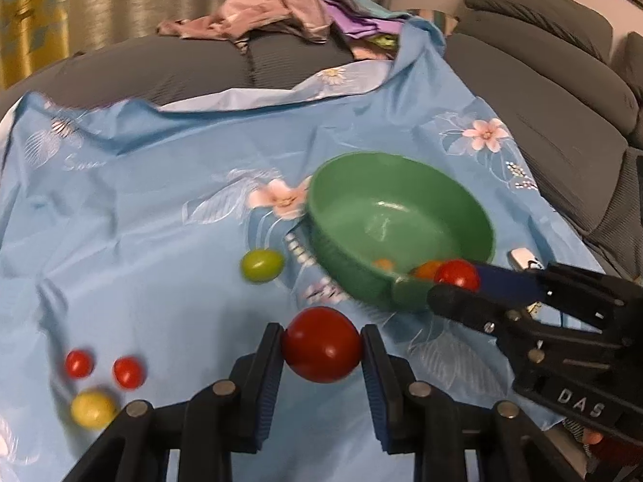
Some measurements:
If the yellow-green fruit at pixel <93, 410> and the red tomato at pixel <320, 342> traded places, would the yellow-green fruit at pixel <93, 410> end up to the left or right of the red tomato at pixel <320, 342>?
right

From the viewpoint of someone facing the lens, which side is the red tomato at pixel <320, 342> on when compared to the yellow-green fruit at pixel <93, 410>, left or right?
left

